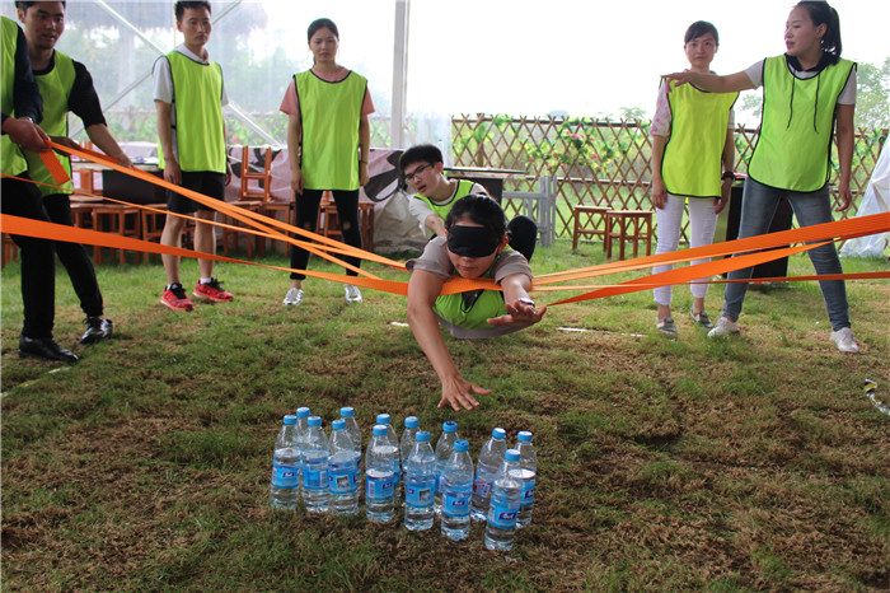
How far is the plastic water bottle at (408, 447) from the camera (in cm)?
156.8
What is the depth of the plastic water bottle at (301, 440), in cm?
151.3
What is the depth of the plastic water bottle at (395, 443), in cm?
148.9
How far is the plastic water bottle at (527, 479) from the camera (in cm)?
138.4
